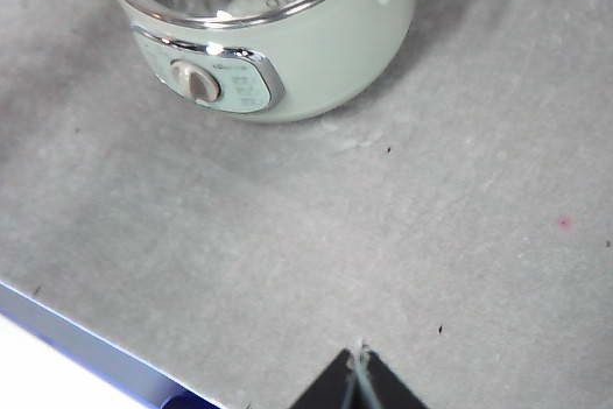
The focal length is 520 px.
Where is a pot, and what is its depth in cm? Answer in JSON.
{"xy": [295, 62], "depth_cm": 38.8}
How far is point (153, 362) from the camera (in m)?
0.423
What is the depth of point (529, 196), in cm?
43.0
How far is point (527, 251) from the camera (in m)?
0.416
